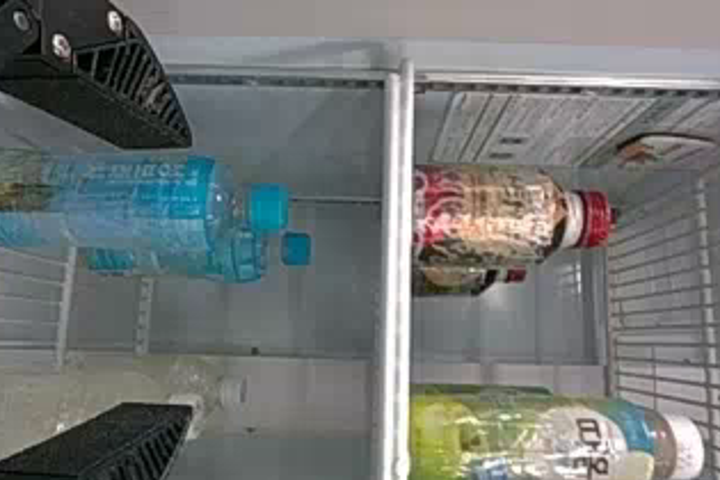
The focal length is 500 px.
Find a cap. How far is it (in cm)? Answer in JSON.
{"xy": [268, 206], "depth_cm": 31.9}
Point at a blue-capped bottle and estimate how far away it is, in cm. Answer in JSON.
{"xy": [126, 200], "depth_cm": 30.8}
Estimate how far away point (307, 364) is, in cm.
59.6
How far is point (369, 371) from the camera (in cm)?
59.4
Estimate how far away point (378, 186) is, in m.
0.546
